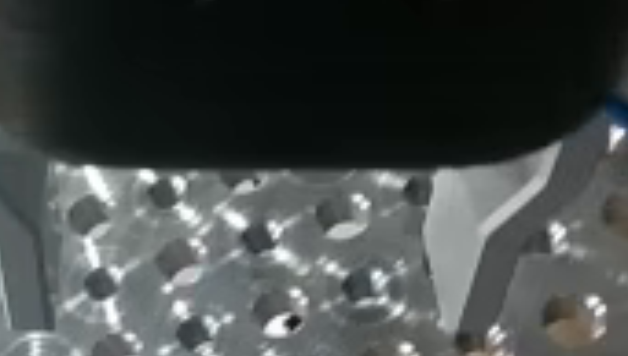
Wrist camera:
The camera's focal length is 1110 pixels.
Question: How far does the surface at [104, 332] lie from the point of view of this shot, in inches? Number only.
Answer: 7.4

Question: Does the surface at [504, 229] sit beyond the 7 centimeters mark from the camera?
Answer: yep

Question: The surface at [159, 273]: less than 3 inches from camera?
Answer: nope

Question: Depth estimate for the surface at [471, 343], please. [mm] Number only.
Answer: 178

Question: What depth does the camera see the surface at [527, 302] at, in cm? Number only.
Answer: 18.1

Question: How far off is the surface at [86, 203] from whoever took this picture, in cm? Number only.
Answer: 20.1

